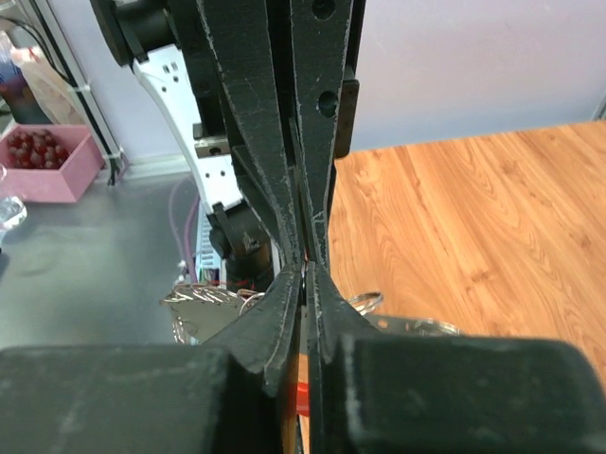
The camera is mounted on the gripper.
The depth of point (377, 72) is 74.1 cm.
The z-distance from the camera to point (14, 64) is 77.6 cm.
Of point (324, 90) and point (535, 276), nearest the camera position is point (324, 90).
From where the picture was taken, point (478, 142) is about 79.1 cm away.
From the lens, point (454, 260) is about 60.7 cm away.
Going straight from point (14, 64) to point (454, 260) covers 88.3 cm.
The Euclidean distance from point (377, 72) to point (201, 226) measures 42.2 cm.
